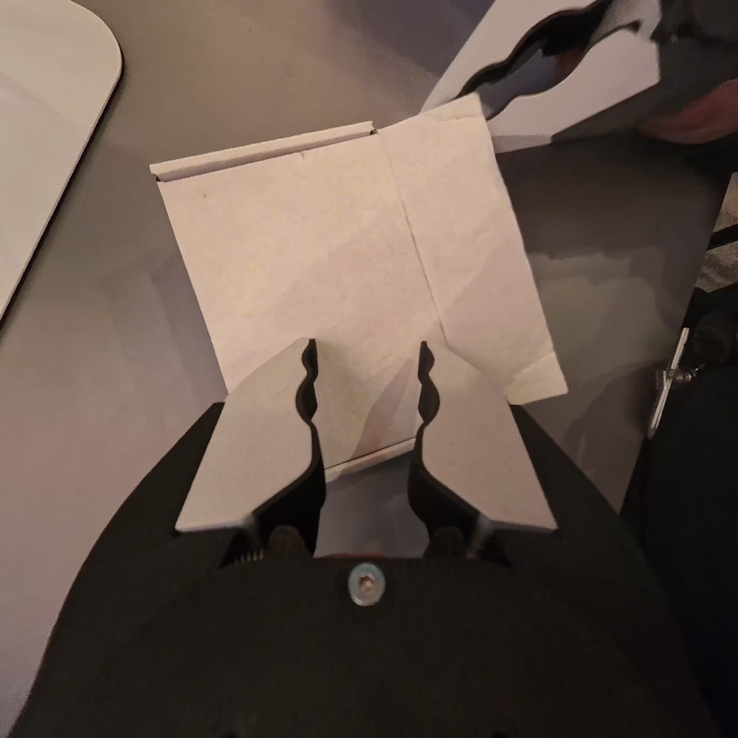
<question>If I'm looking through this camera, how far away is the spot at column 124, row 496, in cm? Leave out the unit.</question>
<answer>17.6</answer>
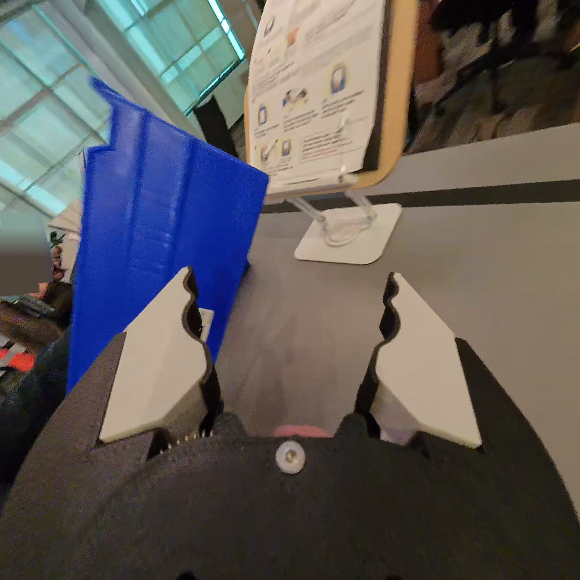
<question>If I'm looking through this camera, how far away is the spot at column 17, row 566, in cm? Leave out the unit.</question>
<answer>4.0</answer>
